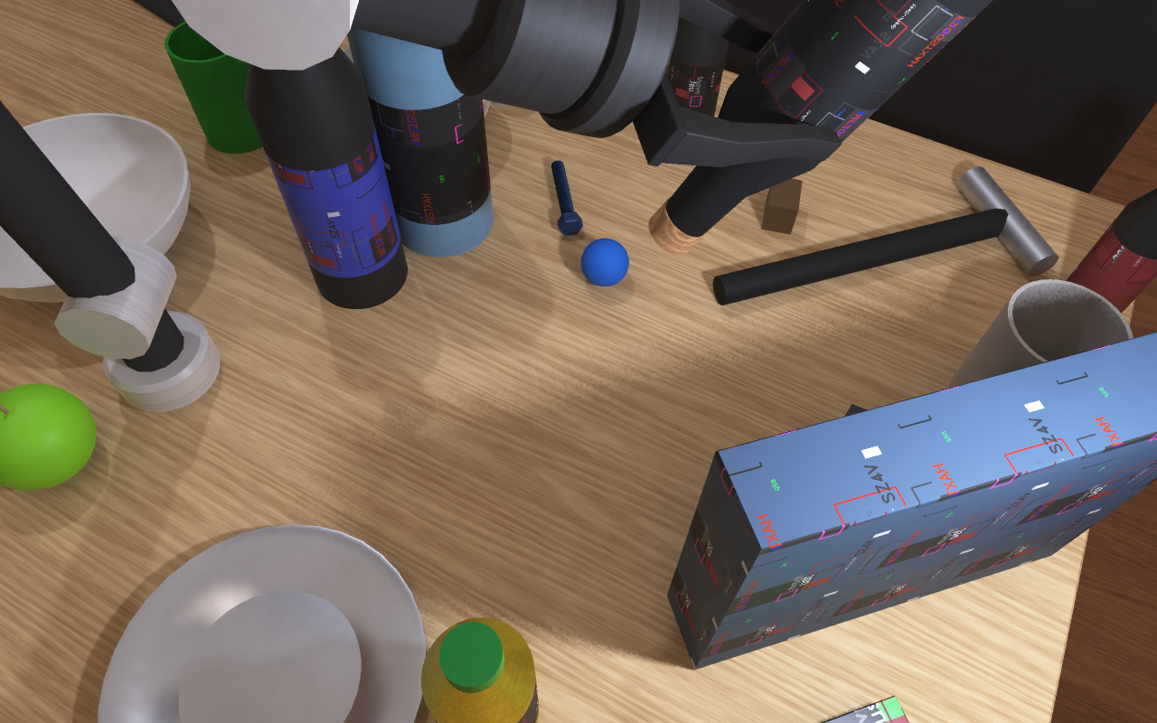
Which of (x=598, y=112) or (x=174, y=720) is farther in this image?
(x=174, y=720)

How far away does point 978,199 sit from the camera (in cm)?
72.6

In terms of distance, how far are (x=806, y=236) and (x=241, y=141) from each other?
0.522 m

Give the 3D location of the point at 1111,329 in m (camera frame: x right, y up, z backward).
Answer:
(0.364, 0.022, -0.558)

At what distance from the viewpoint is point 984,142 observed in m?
1.082

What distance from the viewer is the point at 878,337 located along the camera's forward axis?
2.169 ft

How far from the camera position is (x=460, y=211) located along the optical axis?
663 mm

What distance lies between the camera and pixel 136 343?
0.542 metres

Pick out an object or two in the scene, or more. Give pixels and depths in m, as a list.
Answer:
- block [782, 206]: 0.700 m
- bottle [480, 675]: 0.382 m

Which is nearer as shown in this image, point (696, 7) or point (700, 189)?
point (696, 7)

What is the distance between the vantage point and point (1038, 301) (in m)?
0.582

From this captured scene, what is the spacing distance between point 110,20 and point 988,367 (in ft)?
3.028

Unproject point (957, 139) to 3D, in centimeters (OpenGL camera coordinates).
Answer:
(50.9, 29.8, -109.8)

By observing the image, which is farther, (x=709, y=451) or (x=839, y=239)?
(x=839, y=239)

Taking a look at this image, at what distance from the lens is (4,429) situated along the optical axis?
52.5 cm

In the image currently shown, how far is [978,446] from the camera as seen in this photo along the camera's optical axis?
374 millimetres

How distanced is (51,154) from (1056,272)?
2.854 feet

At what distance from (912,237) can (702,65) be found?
0.760 ft
